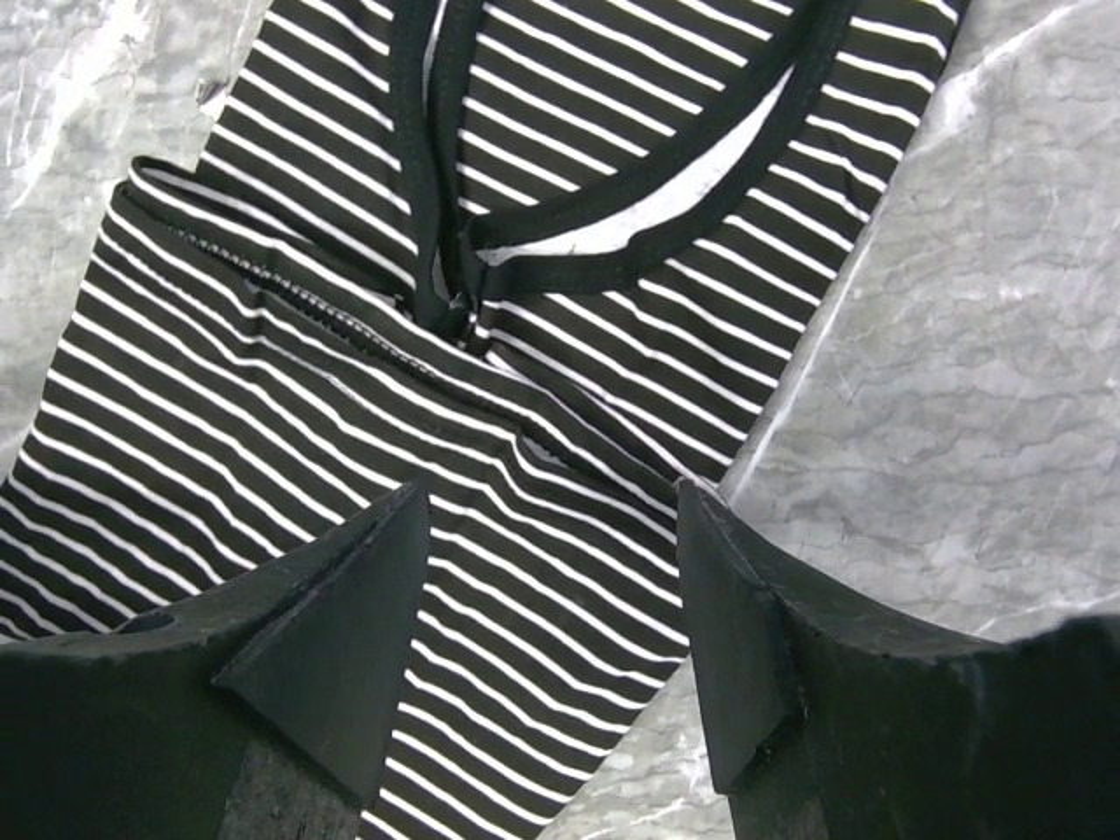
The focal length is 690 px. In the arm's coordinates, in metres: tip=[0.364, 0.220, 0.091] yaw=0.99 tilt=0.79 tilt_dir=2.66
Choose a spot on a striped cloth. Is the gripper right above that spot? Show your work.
Striped cloth: pixel (251, 380)
Spot straight below the gripper: (577, 460)
Error right in the image ≈ -0.101 m
Error up in the image ≈ 0.023 m
Image right, in the arm's axes = (cos(yaw), sin(yaw)) = (cos(0.99), sin(0.99)) = (0.549, 0.836)
Image up, in the arm's axes = (-sin(yaw), cos(yaw)) = (-0.836, 0.549)
Move = error right × image right + error up × image up = -0.101 × (0.549, 0.836) + 0.023 × (-0.836, 0.549) = (-0.075, -0.072) m
New position = tip + move = (0.364, 0.220) + (-0.075, -0.072) = (0.289, 0.148) m
Distance to move = √((-0.075)² + (-0.072)²) = 0.104 m
Lined up (within 0.02 m)? 0.104 ≥ 0.02, so no
